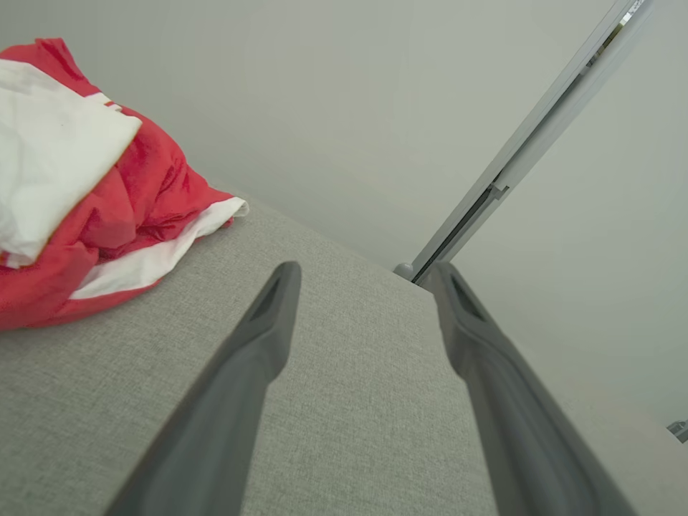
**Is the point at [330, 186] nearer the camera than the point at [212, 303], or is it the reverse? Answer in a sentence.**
Between the point at [330, 186] and the point at [212, 303], the one closer to the camera is the point at [212, 303].

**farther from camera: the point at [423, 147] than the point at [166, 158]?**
yes

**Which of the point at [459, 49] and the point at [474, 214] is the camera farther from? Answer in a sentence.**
Checking the point at [459, 49] against the point at [474, 214], the farther from the camera turns out to be the point at [474, 214].

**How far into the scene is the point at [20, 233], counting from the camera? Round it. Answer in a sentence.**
The point at [20, 233] sits 7in from the camera.

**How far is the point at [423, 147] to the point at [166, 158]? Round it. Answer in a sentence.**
The estimated distance from the point at [166, 158] to the point at [423, 147] is 21in.

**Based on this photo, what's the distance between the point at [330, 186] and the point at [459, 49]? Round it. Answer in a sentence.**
The 3D distance between the point at [330, 186] and the point at [459, 49] comes to 14in.

